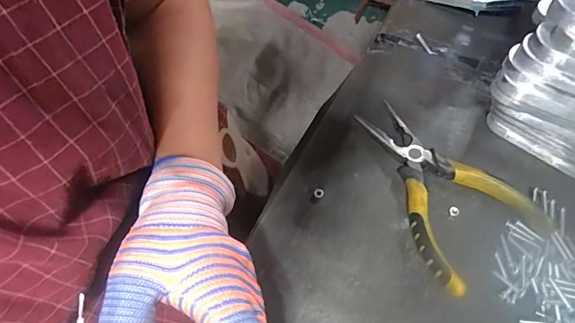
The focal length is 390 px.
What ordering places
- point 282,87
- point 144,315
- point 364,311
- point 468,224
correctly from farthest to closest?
point 282,87 > point 468,224 > point 364,311 > point 144,315

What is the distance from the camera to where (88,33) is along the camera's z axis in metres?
0.19

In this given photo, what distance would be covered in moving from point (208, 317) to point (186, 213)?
0.201 feet

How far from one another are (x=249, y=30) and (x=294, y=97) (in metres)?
0.37

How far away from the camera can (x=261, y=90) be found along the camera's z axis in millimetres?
1348

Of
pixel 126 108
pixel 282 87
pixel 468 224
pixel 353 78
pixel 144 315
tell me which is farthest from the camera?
pixel 282 87

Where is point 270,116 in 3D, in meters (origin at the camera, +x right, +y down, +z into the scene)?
(-0.056, -0.151, 1.319)

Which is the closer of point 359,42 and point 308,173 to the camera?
point 308,173

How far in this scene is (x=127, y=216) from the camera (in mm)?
253

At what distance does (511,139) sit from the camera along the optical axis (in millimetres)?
319

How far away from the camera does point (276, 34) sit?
1582 mm

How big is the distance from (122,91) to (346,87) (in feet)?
0.64

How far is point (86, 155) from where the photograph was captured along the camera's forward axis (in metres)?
0.20

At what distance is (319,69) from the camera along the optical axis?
1.42 meters

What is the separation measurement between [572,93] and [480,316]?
6.01 inches

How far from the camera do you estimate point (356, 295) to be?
26.2 cm

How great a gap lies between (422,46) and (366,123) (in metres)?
0.11

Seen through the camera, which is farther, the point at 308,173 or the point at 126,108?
the point at 308,173

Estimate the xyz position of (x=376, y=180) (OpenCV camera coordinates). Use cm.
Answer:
(6.9, 1.5, 30.6)

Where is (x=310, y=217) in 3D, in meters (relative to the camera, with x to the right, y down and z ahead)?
(0.017, 0.041, 0.290)

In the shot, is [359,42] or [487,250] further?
[359,42]

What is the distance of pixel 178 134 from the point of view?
0.847 feet

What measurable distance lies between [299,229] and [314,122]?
0.10m
